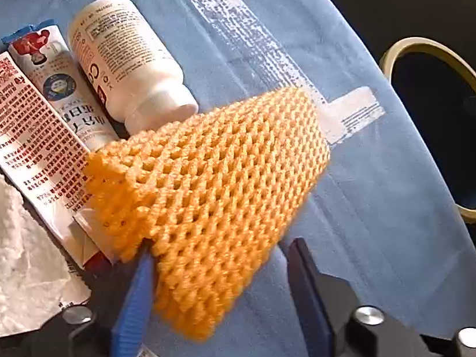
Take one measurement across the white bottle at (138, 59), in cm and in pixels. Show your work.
Physical size ≈ 4.4 cm
Edges: (94, 89), (163, 44)
Size in pixels = √((163 − 94)² + (89 − 44)²) = 82 px
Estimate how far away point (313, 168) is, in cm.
18.5
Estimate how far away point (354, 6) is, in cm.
76.6
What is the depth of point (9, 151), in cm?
13.7
